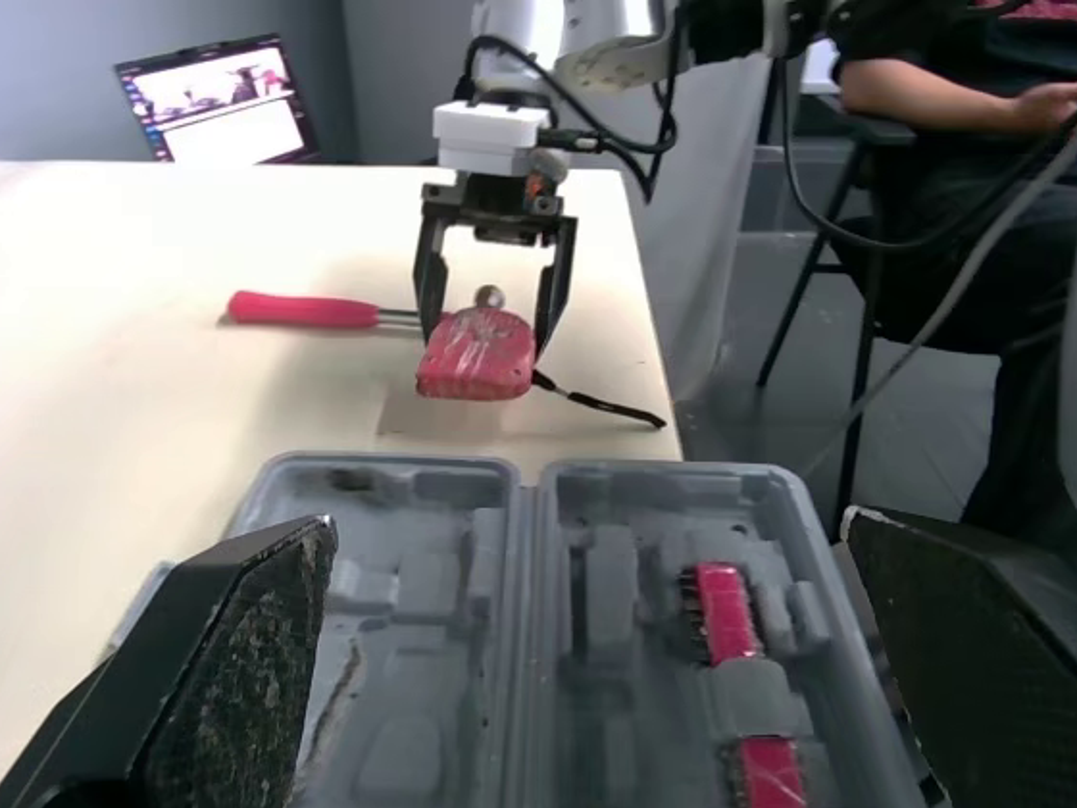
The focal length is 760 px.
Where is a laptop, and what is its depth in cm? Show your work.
Pixel: (220, 104)
Edge pixels: (143, 127), (299, 95)
Apparent size = √((299 − 143)² + (127 − 95)²) = 159 px
Physical size ≈ 22.3 cm
Distance = focal length × physical size ÷ apparent size = 760 × 22.3 ÷ 159 = 106.6 cm
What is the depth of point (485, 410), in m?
0.407
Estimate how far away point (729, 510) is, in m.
0.336
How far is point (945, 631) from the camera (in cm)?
8.1
